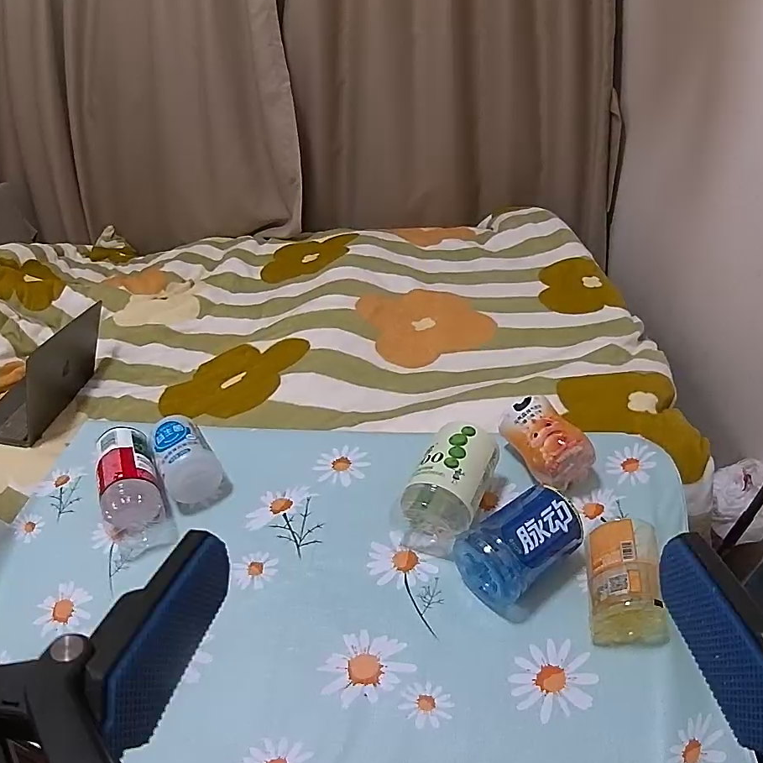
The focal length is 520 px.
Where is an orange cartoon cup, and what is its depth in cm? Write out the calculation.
Location: (548, 450)
Endpoints: (516, 400), (579, 483)
Apparent size = √((579 − 516)² + (483 − 400)²) = 104 px
Actual size ≈ 9.9 cm
Distance from the camera = focal length × actual size / apparent size = 520 × 9.9 / 104 = 49.5 cm
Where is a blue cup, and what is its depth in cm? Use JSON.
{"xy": [519, 559], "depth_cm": 35.4}
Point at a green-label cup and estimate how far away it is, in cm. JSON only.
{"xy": [452, 483], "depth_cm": 40.8}
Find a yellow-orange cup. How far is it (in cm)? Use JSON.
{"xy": [624, 580], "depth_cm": 33.3}
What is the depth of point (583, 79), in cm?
133.5
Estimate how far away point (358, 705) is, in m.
0.31
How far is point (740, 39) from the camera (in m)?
0.69
